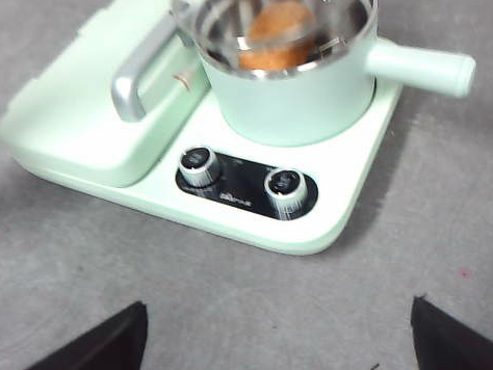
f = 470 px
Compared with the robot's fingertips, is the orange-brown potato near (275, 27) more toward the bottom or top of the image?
Top.
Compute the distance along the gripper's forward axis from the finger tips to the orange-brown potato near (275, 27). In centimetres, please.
30.9 cm.
